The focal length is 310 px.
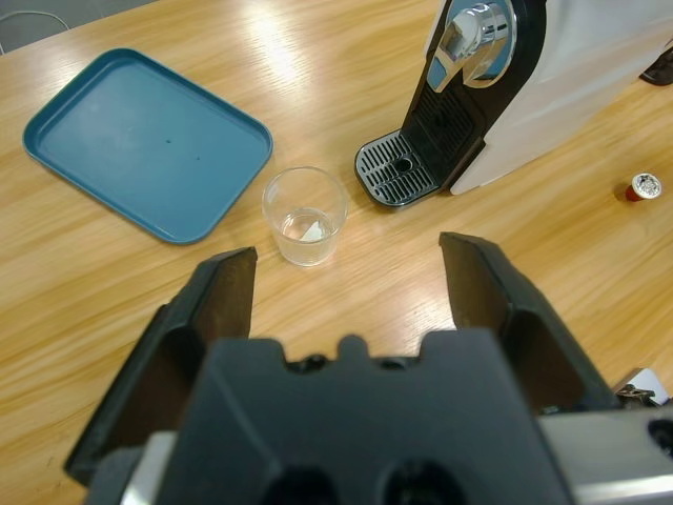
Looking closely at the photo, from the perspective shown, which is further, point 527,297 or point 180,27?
point 180,27

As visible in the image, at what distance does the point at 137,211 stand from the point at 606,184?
565 millimetres

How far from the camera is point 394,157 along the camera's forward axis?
1.162ft

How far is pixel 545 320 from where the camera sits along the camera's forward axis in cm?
7.2

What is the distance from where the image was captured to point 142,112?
1.167ft

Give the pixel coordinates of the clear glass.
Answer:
(305,217)

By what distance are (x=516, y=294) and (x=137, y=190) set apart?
0.378 meters

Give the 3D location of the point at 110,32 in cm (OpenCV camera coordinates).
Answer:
(-29.2, -30.1, 37.9)

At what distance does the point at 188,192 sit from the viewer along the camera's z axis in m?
0.338

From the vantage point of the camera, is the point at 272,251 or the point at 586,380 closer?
the point at 586,380

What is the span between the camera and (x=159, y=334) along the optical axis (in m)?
0.074

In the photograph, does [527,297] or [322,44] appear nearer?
[527,297]

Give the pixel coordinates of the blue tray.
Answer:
(147, 143)

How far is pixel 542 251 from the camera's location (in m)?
0.368

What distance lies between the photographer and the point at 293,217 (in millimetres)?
344

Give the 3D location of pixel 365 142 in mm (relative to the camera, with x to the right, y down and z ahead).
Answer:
(26, -158, 379)

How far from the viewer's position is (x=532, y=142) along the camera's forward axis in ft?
1.052

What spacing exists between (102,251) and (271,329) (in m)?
0.189

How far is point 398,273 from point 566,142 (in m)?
0.301
